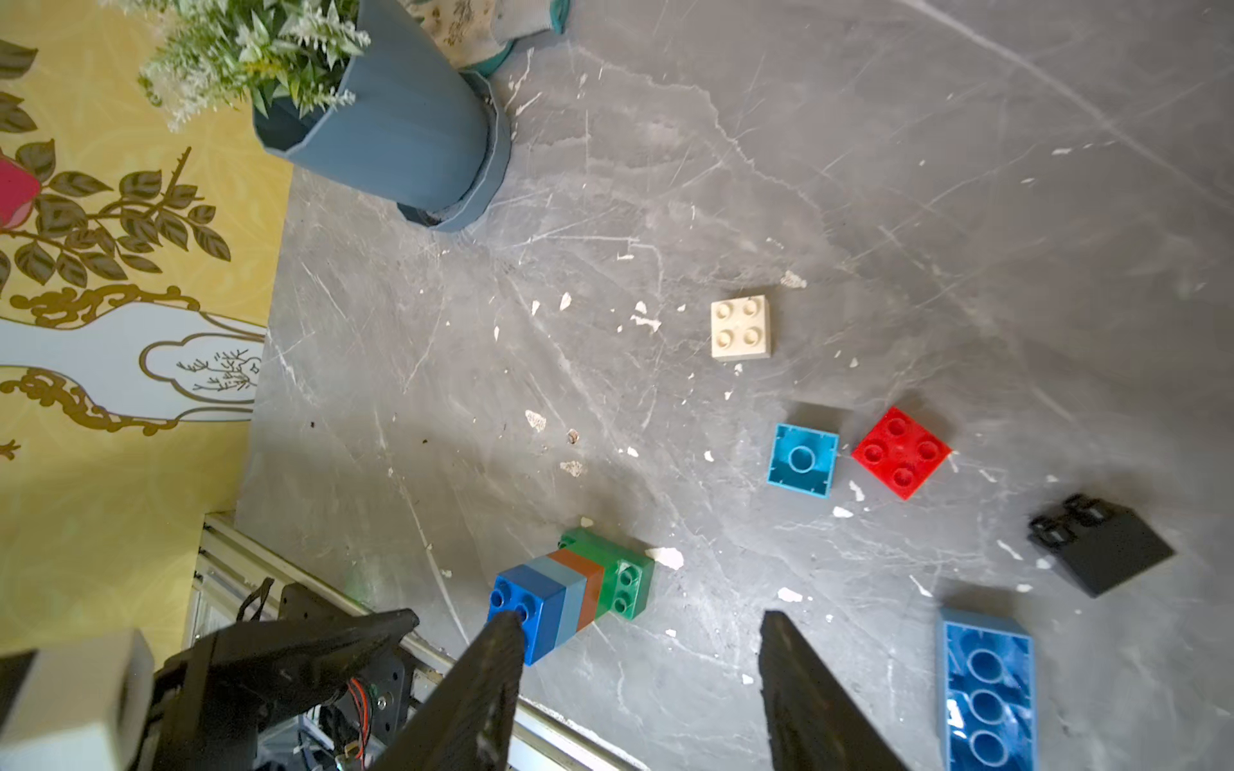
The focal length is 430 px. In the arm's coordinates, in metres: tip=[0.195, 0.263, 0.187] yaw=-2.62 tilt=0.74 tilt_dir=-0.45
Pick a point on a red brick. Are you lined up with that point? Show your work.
Red brick: at (902, 453)
Where the gripper would land, going straight down: (774, 518)
Offset right in the image ≈ 0.065 m
Offset up in the image ≈ 0.037 m
Image right, in the arm's axes = (cos(yaw), sin(yaw)) = (cos(-2.62), sin(-2.62)) = (-0.867, -0.498)
Image up, in the arm's axes = (-sin(yaw), cos(yaw)) = (0.498, -0.867)
Move = offset right · image right + offset up · image up = 0.065 · (-0.867, -0.498) + 0.037 · (0.498, -0.867) = (-0.038, -0.064) m
Goal = tip + move = (0.195, 0.263) + (-0.038, -0.064) = (0.157, 0.199) m
Length of the move = √((-0.038)² + (-0.064)²) = 0.074 m
Lined up (within 0.02 m)? 0.074 ≥ 0.02, so no
